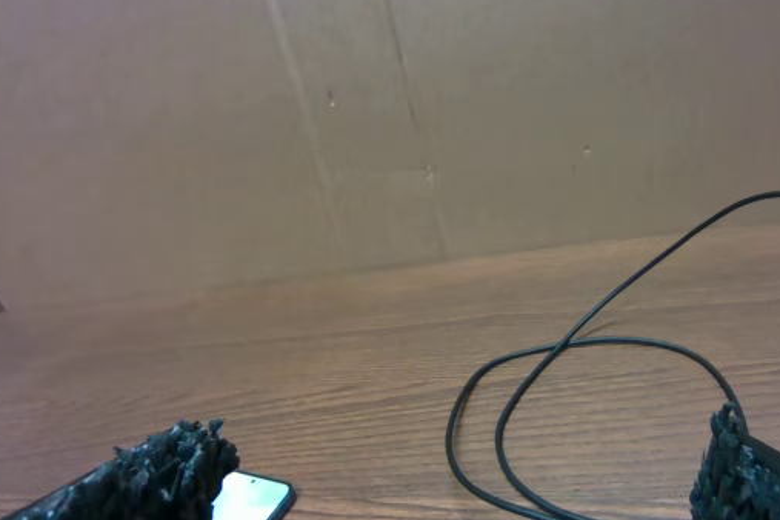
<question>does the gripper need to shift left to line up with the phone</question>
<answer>Yes.</answer>
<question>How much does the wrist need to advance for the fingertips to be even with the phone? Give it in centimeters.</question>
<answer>About 16.3 centimeters.</answer>
